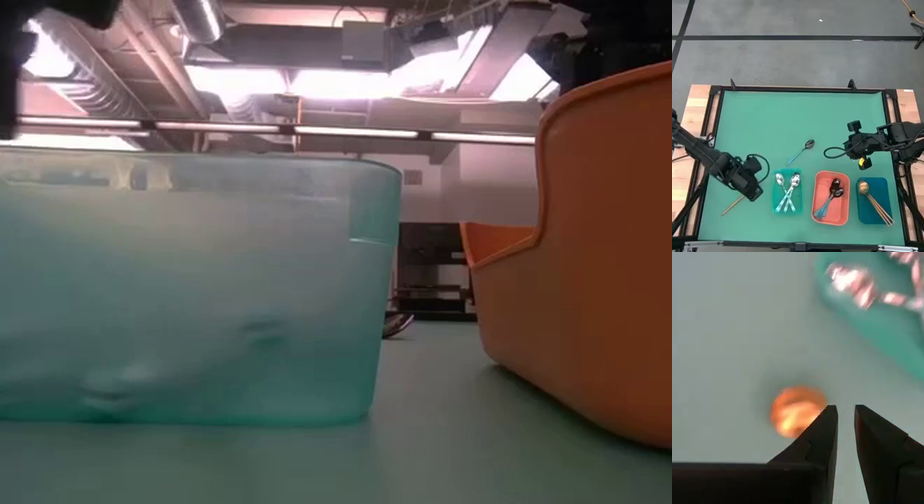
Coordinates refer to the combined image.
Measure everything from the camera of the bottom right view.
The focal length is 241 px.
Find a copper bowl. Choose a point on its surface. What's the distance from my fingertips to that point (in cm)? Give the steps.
Where the fingertips would meet: at (844, 414), depth ≈ 11.0 cm
Copper bowl: at (796, 409), depth ≈ 21.5 cm
Ahead = object depth − fingertip depth = 21.5 − 11.0 = 10.5 cm
Right of the fingertips ≈ -3.3 cm
Down from the fingertips ≈ 1.4 cm
Distance = √(ahead² + right² + down²) = √(10.5² + (-3.3)² + 1.4²) = 11.1 cm
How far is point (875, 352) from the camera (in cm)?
24.8
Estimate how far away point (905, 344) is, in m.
0.253
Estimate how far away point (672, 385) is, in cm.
21.2
